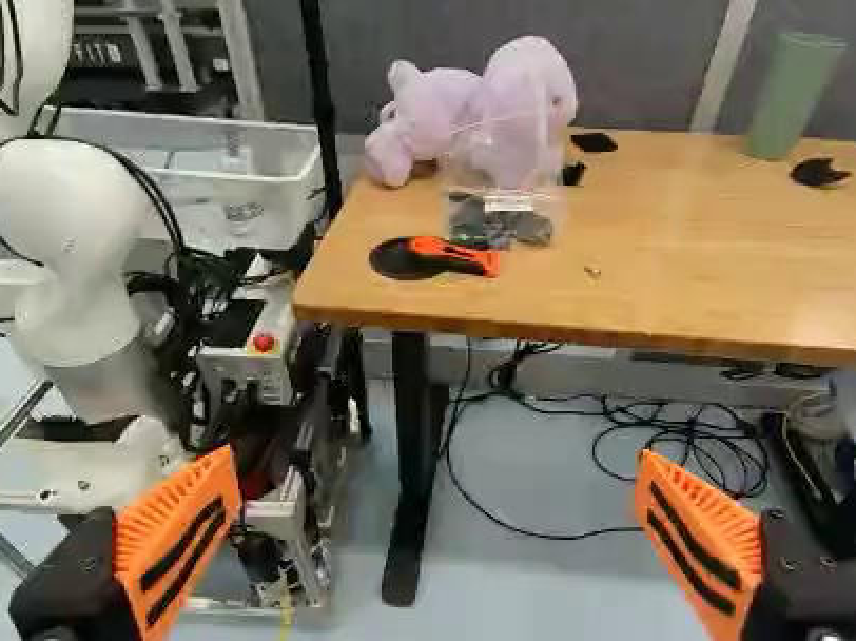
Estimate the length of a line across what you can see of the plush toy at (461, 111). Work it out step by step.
Real span ≈ 27.9 cm
Opposite edges: (382, 111), (576, 111)
Apparent span = 576 - 382 = 194 px
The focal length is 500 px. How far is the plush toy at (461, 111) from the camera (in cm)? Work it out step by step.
Depth = focal length × real span / apparent span = 500 × 27.9 / 194 = 71.9 cm
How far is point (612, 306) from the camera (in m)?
0.515
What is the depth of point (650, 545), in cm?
107.0
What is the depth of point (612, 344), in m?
0.496
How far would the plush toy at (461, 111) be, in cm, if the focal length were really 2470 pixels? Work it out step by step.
Depth = focal length × real span / apparent span = 2470 × 27.9 / 194 = 355.2 cm
